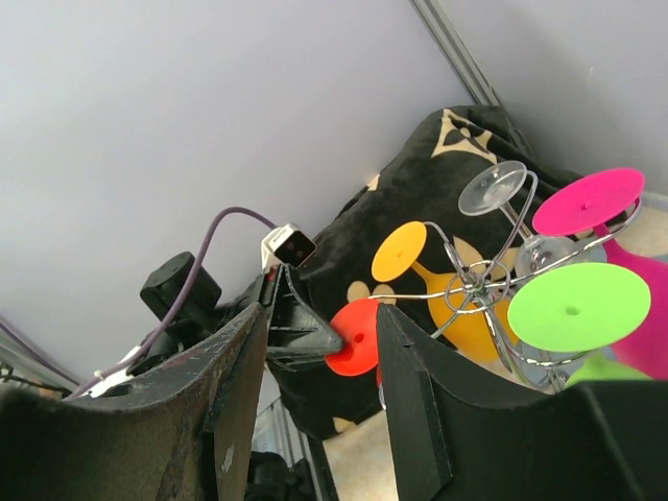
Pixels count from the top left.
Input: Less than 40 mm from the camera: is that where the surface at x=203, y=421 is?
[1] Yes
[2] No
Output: [2]
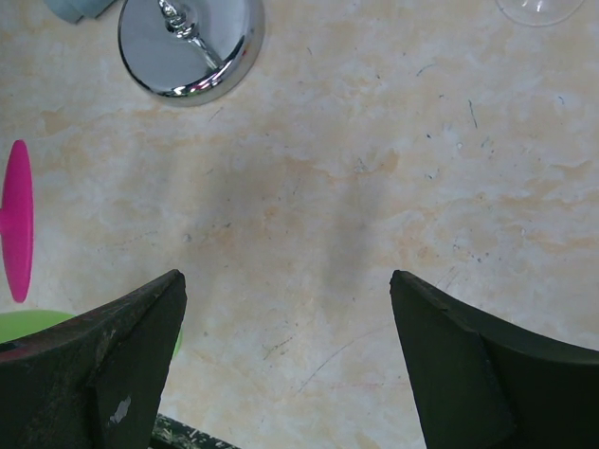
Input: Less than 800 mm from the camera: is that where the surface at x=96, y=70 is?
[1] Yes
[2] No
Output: [1]
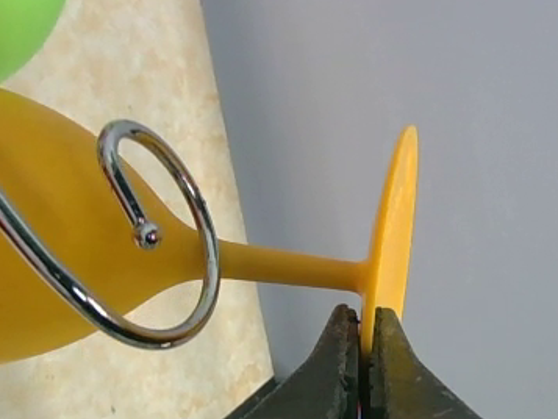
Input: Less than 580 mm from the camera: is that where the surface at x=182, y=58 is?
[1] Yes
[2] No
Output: [2]
